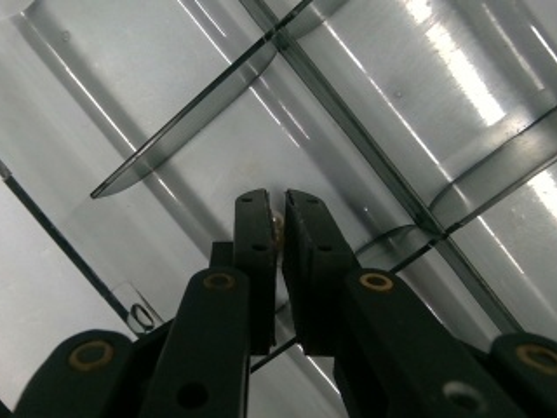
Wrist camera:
Operator: If I'm looking through this camera, how far away is pixel (x=281, y=87)? Tell me briefly.
Robot: The range from the camera to pixel (x=281, y=87) is 10.5 centimeters.
Operator: which is nearer, pixel (x=512, y=295) or pixel (x=425, y=314)
Answer in a sentence.
Robot: Measured from the camera, the closer of pixel (x=512, y=295) and pixel (x=425, y=314) is pixel (x=425, y=314).
Operator: How far back from the lens is pixel (x=300, y=86)? Tell me briefly.
Robot: The camera is separated from pixel (x=300, y=86) by 10.5 centimeters.
Operator: Pixel (x=512, y=295) to pixel (x=281, y=87), how far? Answer in a sentence.
Robot: Taking depth into account, pixel (x=512, y=295) and pixel (x=281, y=87) are 8.9 centimeters apart.
Operator: Estimate the distance from the camera to pixel (x=289, y=126). Tell me briefly.
Robot: Pixel (x=289, y=126) appears at a camera distance of 10.7 centimeters.
